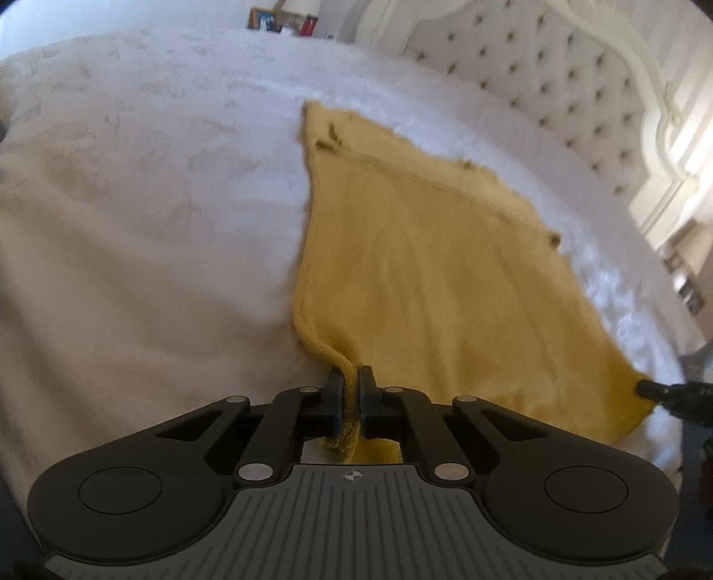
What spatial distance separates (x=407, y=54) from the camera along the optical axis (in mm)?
1202

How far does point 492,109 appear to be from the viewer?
0.981 m

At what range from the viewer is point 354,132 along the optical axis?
0.387 m

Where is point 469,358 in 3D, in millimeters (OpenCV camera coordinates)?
(77, 38, 205)

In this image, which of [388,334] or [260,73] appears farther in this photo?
[260,73]

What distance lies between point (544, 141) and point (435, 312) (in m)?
1.135

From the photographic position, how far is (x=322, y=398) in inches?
4.16

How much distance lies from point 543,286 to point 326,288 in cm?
25.0

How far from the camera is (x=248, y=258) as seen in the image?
0.192 m

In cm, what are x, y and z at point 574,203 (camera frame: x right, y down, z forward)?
(61.1, -26.4, 73.1)

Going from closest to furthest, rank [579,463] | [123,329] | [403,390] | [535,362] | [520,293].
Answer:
[579,463], [403,390], [123,329], [535,362], [520,293]

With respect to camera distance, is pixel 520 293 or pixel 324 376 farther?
pixel 520 293

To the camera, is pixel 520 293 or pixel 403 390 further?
pixel 520 293

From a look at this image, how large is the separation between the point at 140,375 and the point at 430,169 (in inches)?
15.78

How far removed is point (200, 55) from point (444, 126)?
1.770 ft

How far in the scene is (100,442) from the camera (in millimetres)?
97

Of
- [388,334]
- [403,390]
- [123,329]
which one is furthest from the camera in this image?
[388,334]

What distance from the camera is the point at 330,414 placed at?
0.323 feet

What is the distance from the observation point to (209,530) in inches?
1.66

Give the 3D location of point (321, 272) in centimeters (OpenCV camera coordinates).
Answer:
(-1.8, -1.7, 20.5)

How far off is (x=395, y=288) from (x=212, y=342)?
0.123 metres

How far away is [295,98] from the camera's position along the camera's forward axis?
413mm

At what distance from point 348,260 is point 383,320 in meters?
0.050
